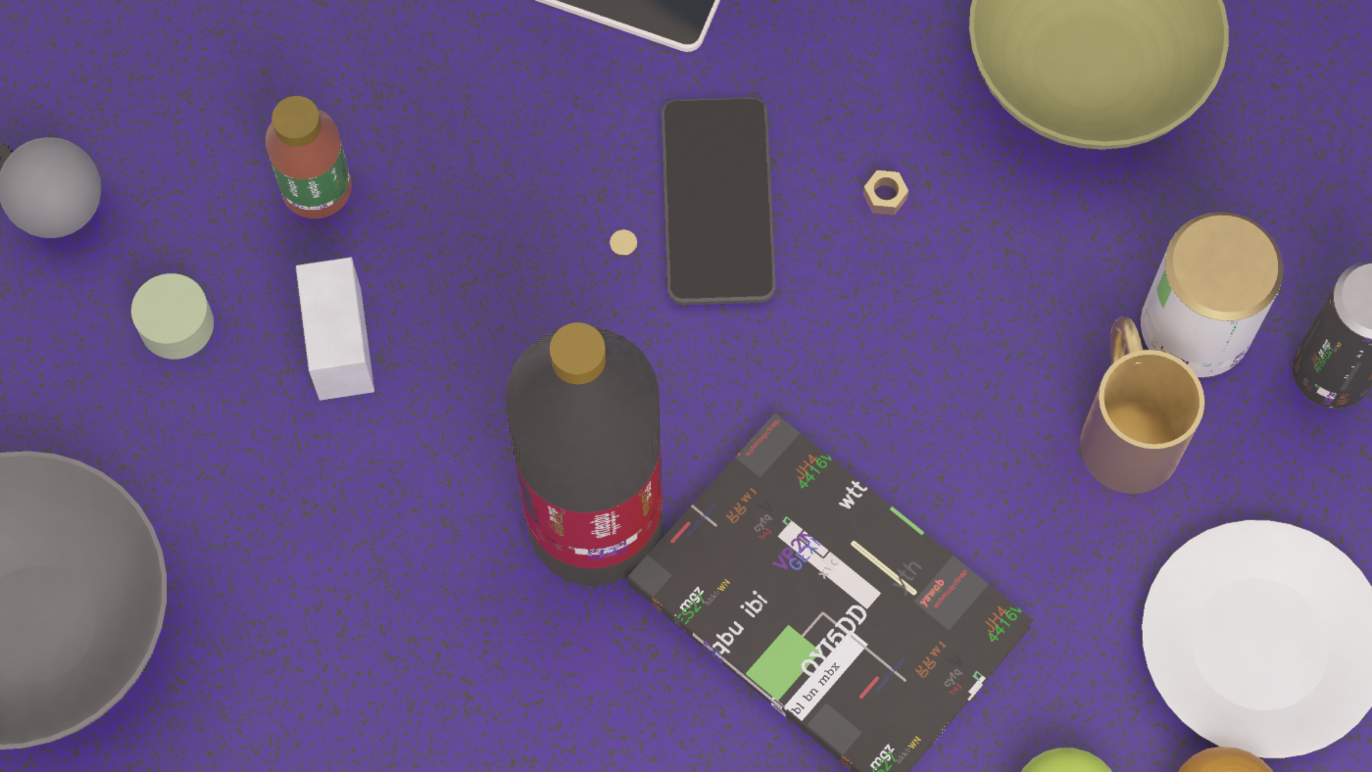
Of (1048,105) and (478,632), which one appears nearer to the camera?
(478,632)

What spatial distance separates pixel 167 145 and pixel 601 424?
0.498m

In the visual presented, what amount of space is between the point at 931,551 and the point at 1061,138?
11.40 inches

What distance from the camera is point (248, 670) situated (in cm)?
177.4

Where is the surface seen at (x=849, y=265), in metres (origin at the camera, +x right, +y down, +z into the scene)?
(0.109, -0.080, 1.871)

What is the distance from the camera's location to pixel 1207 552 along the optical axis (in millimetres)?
1786

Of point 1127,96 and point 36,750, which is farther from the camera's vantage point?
point 1127,96

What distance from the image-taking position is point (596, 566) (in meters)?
1.754

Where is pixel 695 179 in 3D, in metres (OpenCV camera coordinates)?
(0.006, -0.139, 1.884)

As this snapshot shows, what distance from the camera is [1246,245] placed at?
175.7 cm

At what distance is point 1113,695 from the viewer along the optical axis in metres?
1.769

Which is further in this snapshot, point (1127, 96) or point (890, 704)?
point (1127, 96)

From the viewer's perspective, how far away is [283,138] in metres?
1.790

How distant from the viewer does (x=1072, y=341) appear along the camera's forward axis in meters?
1.852

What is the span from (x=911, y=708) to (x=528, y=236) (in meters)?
0.412

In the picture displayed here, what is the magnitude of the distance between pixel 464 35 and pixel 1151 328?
512mm

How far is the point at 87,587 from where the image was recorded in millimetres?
1789

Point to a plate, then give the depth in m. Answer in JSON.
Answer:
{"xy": [1261, 638], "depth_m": 1.778}

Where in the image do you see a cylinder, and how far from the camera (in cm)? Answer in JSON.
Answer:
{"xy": [172, 315], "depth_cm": 182.7}
